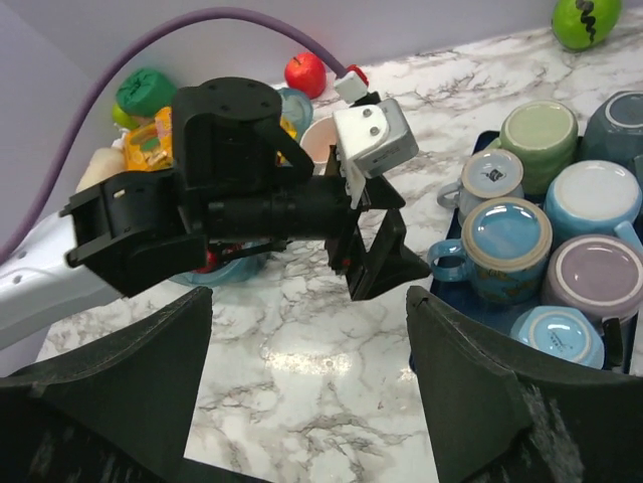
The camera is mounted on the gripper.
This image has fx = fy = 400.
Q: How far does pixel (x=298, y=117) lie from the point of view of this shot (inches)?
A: about 27 in
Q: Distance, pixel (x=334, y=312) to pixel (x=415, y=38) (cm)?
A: about 50 cm
